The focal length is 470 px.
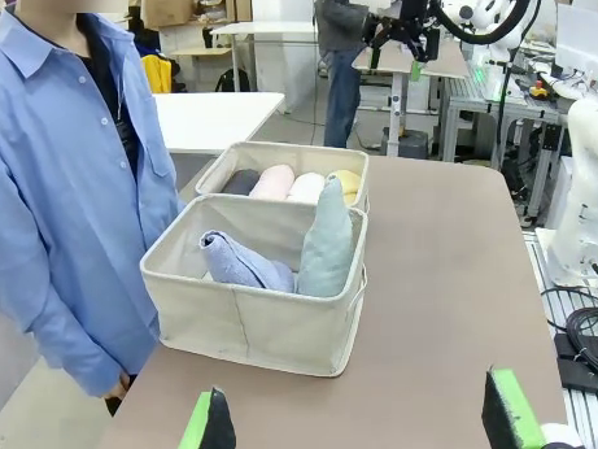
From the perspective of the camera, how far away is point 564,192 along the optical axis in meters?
2.156

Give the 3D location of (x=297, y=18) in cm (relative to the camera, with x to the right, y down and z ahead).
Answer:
(-1.6, -176.8, 378.4)

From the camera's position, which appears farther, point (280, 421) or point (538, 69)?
point (538, 69)

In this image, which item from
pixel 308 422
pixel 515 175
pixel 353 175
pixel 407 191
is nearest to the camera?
pixel 308 422

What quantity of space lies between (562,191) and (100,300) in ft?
7.447

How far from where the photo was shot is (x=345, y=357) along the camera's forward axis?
2.047ft

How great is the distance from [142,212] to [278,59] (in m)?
3.335

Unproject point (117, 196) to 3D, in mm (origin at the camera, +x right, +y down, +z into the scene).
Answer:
(-303, -49, 746)

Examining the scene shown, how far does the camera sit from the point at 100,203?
71.9 cm

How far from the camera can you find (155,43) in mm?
4097

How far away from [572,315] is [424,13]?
2.223ft

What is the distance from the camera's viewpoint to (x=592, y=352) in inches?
30.41

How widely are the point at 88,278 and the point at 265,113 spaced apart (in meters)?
0.998

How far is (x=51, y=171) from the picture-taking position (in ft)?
2.083

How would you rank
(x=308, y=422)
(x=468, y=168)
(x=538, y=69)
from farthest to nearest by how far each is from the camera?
(x=538, y=69)
(x=468, y=168)
(x=308, y=422)

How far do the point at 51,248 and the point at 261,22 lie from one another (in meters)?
3.442

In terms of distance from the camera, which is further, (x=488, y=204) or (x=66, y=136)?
(x=488, y=204)

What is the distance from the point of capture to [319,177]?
0.935 meters

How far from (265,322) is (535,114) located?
2.009 m

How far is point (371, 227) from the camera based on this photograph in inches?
36.26

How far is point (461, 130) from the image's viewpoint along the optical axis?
3.255 metres

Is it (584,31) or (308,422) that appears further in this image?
(584,31)

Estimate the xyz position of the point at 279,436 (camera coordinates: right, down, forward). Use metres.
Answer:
(-0.025, 0.257, 0.531)
